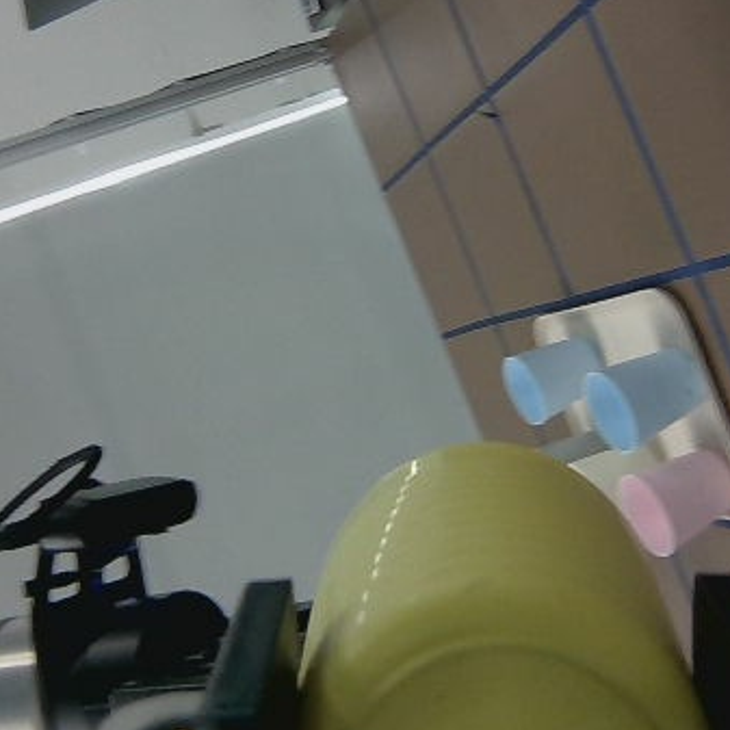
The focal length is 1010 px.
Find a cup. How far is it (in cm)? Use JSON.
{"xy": [540, 377], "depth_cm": 102.2}
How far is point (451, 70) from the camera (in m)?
1.14
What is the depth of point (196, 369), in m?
2.60
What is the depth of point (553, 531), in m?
0.16
